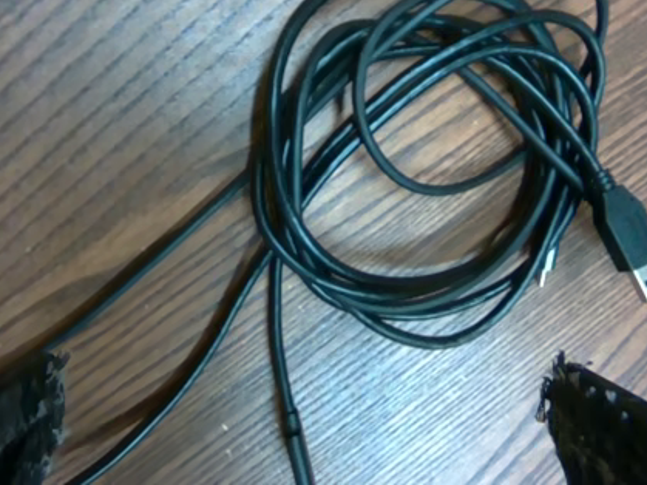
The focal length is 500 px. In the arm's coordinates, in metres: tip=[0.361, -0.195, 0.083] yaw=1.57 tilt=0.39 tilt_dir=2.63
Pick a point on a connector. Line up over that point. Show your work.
Connector: at (643, 252)
Spot straight below the gripper: (263, 273)
Offset right in the picture ~ 0.127 m
Offset up in the picture ~ 0.010 m
Picture right, in the arm's axes = (cos(yaw), sin(yaw)) = (cos(1.57), sin(1.57)) = (0.001, 1.000)
Picture up, in the arm's axes = (-sin(yaw), cos(yaw)) = (-1.000, 0.001)
Move = offset right * picture right + offset up * picture up = 0.127 * (0.001, 1.000) + 0.010 * (-1.000, 0.001) = (-0.010, 0.127) m
Target = tip + move = (0.361, -0.195) + (-0.010, 0.127) = (0.351, -0.068) m
Distance to move = sqrt((-0.010)**2 + 0.127**2) = 0.127 m
Lined up to begin with (within 0.02 m)? 0.127 >= 0.02, so no
